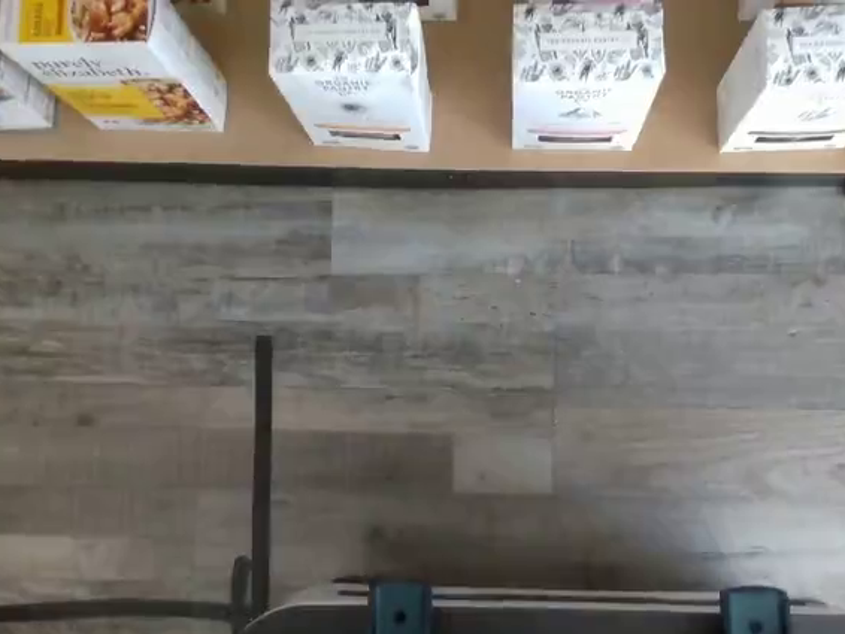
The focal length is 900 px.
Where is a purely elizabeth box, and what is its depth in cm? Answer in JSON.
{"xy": [121, 60], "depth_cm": 76.4}
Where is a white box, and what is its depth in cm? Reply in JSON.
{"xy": [588, 60], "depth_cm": 72.7}
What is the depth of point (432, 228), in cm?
98.5
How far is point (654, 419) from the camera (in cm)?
94.8
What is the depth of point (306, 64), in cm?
74.3
